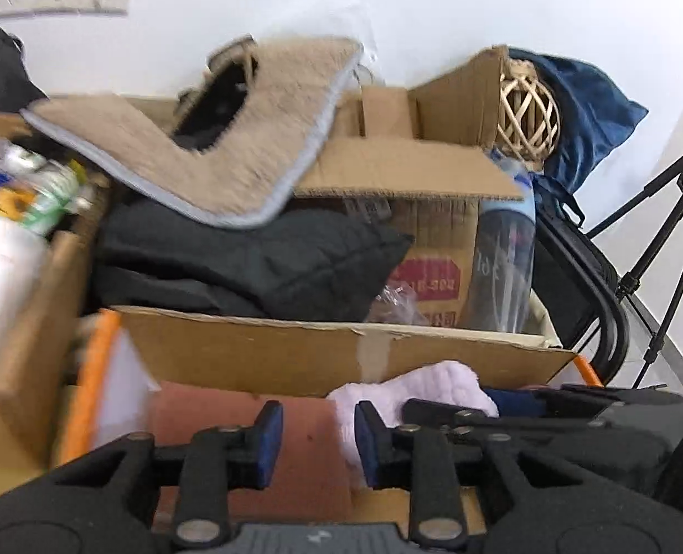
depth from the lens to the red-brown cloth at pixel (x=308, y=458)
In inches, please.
Looks like 7.5 inches.
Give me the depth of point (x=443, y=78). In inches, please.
19.8 inches, roughly.
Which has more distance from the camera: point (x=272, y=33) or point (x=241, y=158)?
Point (x=272, y=33) is further away.
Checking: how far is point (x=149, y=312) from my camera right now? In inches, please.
I'd estimate 7.2 inches.
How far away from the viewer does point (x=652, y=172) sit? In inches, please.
I'd say 37.6 inches.
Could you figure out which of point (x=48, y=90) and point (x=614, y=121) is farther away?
The more distant is point (x=614, y=121).
